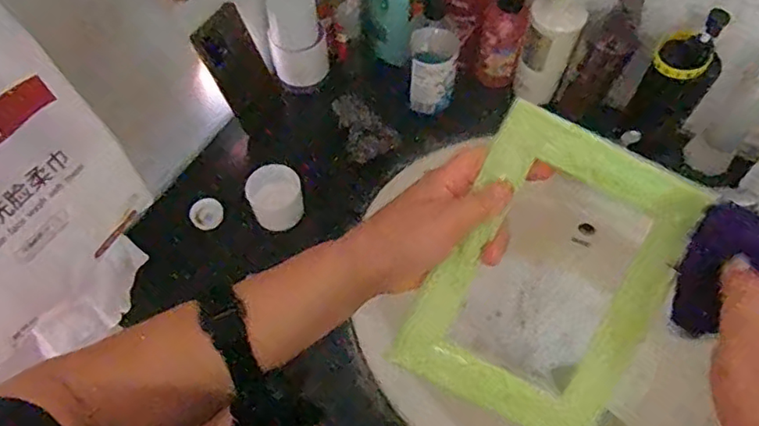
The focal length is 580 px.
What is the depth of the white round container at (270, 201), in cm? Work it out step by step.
Endpoints: (274, 163), (274, 231)
Real span: about 8.2 cm
Span in the image = 231 - 163 = 68 px
Distance from the camera = focal length * real span / span in the image = 580 * 8.2 / 68 = 69.9 cm
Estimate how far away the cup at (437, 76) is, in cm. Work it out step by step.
Endpoints: (432, 26), (431, 115)
Real span: about 11.6 cm
Span in the image = sqrt((432 - 431)^2 + (115 - 26)^2) = 89 px
Distance from the camera = focal length * real span / span in the image = 580 * 11.6 / 89 = 75.6 cm
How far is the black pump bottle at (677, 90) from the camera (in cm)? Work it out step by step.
Endpoints: (722, 8), (632, 149)
Real span: about 20.1 cm
Span in the image = sqrt((722 - 632)^2 + (149 - 8)^2) = 167 px
Distance from the camera = focal length * real span / span in the image = 580 * 20.1 / 167 = 69.8 cm
